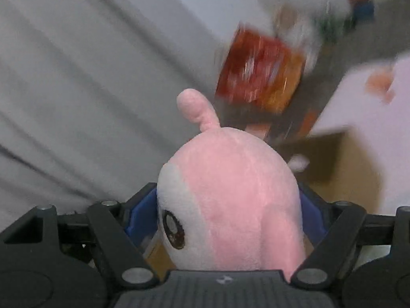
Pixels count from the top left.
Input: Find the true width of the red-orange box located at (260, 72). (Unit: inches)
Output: 15.7 in.
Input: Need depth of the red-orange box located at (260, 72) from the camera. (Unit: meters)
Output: 1.479 m.
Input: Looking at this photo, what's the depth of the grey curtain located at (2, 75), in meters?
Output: 1.020 m.
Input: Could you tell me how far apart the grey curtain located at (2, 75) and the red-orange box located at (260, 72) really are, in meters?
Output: 1.245 m.
